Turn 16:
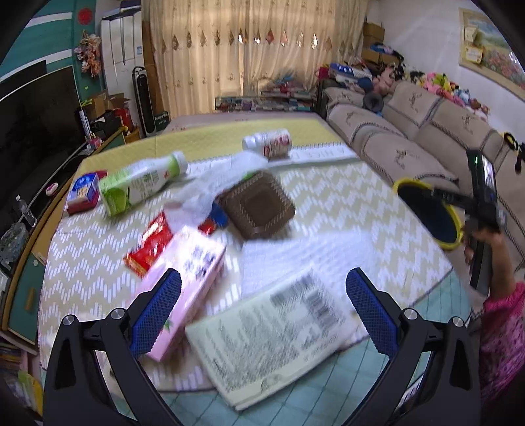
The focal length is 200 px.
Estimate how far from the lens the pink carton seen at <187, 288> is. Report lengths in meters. 0.156 m
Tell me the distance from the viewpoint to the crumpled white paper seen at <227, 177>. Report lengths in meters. 0.264 m
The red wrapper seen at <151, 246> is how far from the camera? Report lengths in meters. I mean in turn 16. 0.216 m
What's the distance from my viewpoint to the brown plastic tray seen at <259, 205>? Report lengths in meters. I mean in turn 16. 0.213 m
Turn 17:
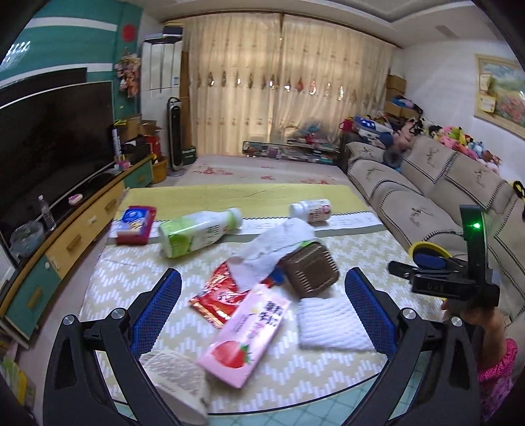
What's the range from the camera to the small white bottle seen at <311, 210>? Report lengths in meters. 0.406 m
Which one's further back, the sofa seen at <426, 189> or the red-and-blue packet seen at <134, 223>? The sofa
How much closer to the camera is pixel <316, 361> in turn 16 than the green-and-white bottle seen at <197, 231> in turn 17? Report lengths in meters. 0.186 m
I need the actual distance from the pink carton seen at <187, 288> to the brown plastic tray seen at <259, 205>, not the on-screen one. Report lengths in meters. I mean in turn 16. 0.111 m
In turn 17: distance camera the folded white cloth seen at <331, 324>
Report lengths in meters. 0.223 m
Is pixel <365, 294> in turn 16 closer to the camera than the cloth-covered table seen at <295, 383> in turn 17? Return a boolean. True
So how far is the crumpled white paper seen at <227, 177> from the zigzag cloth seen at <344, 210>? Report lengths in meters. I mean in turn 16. 0.178 m
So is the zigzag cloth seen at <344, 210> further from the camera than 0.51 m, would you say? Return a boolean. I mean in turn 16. False
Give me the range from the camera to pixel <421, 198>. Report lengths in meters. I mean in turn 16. 0.441 m
